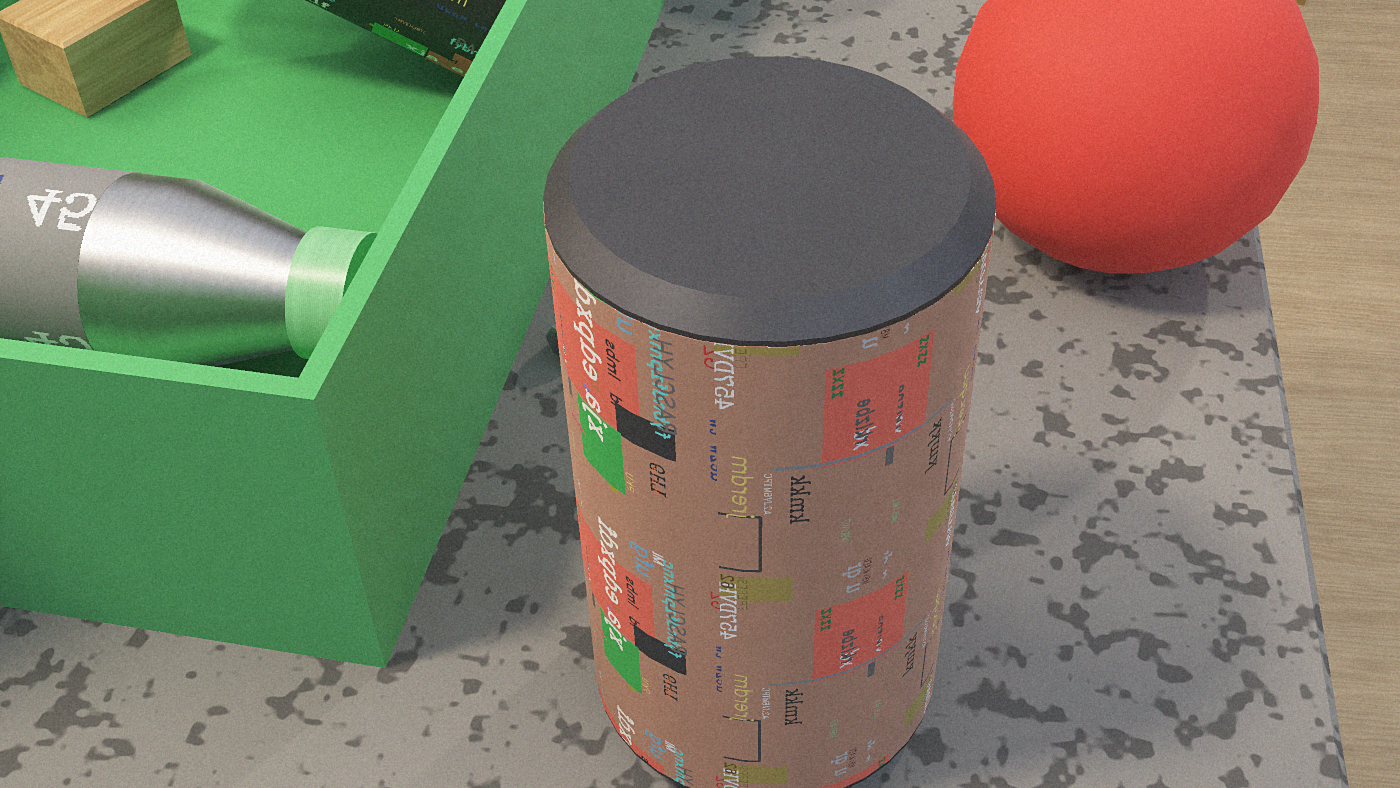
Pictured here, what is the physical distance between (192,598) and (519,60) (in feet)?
0.44

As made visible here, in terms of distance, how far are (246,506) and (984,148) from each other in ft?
0.61

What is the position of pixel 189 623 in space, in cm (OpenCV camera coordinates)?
(-10.2, 4.6, 32.6)

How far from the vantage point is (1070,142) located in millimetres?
356

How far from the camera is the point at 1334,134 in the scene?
5.404 feet

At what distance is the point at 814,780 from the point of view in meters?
0.29

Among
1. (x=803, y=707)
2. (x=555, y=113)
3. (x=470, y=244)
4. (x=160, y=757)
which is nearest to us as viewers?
(x=803, y=707)

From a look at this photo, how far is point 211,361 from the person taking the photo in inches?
14.35

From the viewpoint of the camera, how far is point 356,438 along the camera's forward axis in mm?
291

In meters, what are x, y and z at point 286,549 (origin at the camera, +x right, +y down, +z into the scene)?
(-0.077, 0.029, 0.301)

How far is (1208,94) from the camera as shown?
1.140ft

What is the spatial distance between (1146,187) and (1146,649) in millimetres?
102

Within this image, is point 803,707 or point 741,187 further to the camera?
point 803,707

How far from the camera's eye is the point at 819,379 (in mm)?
219

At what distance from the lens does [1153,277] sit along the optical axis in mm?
401

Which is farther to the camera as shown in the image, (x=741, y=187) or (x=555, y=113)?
(x=555, y=113)

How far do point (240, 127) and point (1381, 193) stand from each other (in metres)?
1.38

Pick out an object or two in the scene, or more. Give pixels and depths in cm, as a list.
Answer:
- bottle (161,267): 34.9 cm
